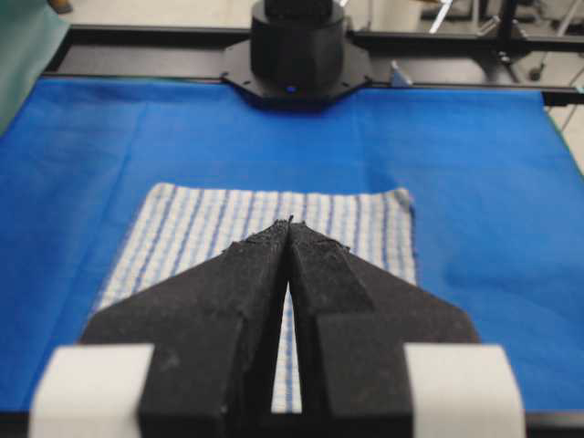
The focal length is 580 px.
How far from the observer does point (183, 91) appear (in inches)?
26.14

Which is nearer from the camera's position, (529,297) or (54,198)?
(529,297)

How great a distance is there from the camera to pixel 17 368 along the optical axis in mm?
90

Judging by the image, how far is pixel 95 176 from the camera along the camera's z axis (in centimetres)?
55.0

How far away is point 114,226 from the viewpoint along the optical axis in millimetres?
503

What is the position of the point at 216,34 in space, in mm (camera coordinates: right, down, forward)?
(-87, -241, 774)

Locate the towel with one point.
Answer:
(201,234)

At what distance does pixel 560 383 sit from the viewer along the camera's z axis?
0.288 feet

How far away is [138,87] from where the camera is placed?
0.666 meters

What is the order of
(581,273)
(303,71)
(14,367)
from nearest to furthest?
(14,367) < (581,273) < (303,71)

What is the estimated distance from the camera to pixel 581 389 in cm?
8.8

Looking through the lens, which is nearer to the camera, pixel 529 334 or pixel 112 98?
pixel 529 334

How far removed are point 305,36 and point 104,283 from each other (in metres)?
0.541

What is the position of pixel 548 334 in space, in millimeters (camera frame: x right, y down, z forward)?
(41, 18, 89)

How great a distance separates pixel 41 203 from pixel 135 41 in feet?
1.111

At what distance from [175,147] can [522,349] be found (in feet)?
1.716

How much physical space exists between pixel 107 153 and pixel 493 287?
0.521 metres

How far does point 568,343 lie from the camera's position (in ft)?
0.288
